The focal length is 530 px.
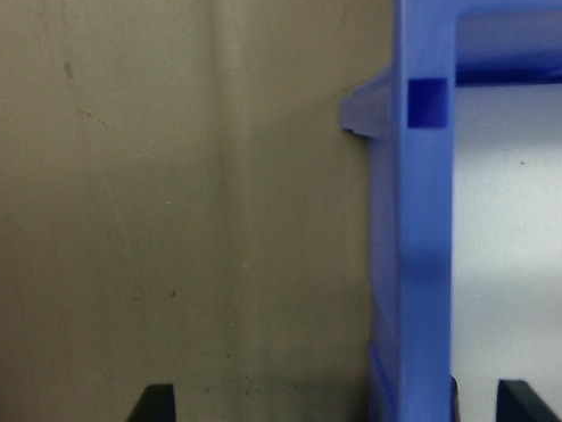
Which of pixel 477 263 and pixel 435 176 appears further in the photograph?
pixel 477 263

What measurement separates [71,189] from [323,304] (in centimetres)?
13.2

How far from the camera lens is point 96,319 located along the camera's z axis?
0.260 m

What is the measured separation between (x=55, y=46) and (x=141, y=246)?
99mm

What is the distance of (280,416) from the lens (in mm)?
266

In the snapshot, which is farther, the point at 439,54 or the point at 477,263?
the point at 477,263

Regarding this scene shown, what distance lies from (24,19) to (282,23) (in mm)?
116

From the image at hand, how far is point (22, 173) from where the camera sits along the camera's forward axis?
0.818 feet

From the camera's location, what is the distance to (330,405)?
0.868 ft

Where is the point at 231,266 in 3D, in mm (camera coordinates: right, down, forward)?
(-24, 27, 254)

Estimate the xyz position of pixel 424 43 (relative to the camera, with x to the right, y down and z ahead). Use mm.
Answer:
(32, -37, 116)

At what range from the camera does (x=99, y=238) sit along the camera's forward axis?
25.3 centimetres

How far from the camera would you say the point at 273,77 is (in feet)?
0.783

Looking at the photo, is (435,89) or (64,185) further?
(64,185)

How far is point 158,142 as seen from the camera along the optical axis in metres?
0.245

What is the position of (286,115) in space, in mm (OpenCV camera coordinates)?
(2, -44, 241)

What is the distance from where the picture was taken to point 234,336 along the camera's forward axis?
0.852ft

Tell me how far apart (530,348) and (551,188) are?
79 mm

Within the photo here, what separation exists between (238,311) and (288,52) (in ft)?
0.408

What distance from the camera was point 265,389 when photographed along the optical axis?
0.264 m

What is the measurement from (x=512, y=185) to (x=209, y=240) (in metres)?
0.145
